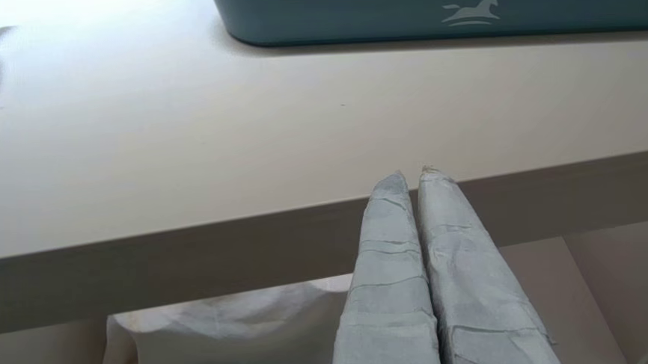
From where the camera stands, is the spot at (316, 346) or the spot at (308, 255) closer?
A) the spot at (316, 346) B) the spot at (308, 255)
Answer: B)
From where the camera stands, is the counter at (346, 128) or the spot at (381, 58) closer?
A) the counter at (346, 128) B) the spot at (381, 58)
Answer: A)
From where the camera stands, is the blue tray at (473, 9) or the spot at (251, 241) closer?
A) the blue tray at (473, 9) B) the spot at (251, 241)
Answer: B)
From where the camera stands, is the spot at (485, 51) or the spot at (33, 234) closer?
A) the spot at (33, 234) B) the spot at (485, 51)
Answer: A)
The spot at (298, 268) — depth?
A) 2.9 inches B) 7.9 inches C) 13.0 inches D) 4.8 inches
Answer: C)
